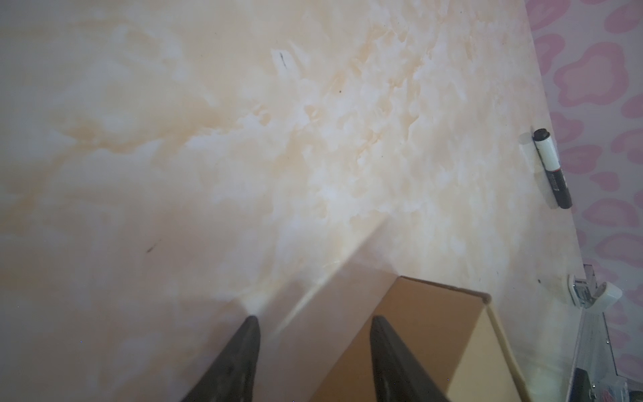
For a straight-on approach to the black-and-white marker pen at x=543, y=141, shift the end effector 12.8 inches to the right and 0.7 inches up.
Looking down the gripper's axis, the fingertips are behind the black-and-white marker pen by 9.7 inches.
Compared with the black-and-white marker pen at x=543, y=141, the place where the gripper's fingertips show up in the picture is lower.
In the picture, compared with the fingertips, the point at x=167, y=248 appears higher.
